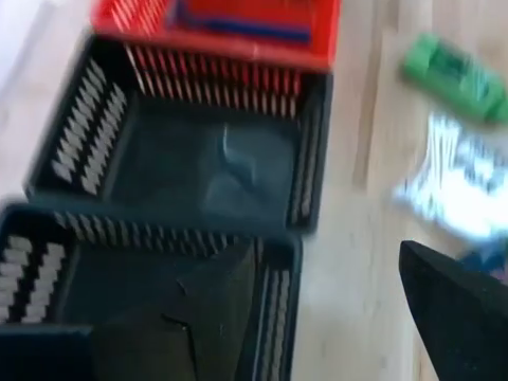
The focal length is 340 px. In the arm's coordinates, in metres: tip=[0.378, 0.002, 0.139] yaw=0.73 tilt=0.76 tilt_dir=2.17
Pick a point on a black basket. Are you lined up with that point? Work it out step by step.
Black basket: pixel (204, 159)
Where the gripper would land if lowered vertically: (300, 285)
Gap right in the image ≈ -0.063 m
Gap up in the image ≈ 0.094 m
Image right, in the arm's axes = (cos(yaw), sin(yaw)) = (cos(0.73), sin(0.73)) = (0.745, 0.667)
Image up, in the arm's axes = (-sin(yaw), cos(yaw)) = (-0.667, 0.745)
Move = gap right * image right + gap up * image up = -0.063 * (0.745, 0.667) + 0.094 * (-0.667, 0.745) = (-0.110, 0.028) m
Target = tip + move = (0.378, 0.002) + (-0.110, 0.028) = (0.268, 0.030) m
Length of the move = sqrt((-0.110)^2 + 0.028^2) = 0.114 m
Lined up (within 0.02 m)? 0.114 >= 0.02, so no
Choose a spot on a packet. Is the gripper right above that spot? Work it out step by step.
Packet: pixel (468, 181)
Where the gripper would land if lowered vertically: (300, 285)
Gap right in the image ≈ 0.118 m
Gap up in the image ≈ 0.074 m
Image right, in the arm's axes = (cos(yaw), sin(yaw)) = (cos(0.73), sin(0.73)) = (0.745, 0.667)
Image up, in the arm's axes = (-sin(yaw), cos(yaw)) = (-0.667, 0.745)
Move = gap right * image right + gap up * image up = 0.118 * (0.745, 0.667) + 0.074 * (-0.667, 0.745) = (0.039, 0.134) m
Target = tip + move = (0.378, 0.002) + (0.039, 0.134) = (0.417, 0.136) m
Length of the move = sqrt(0.039^2 + 0.134^2) = 0.140 m
Lined up (within 0.02 m)? 0.140 >= 0.02, so no
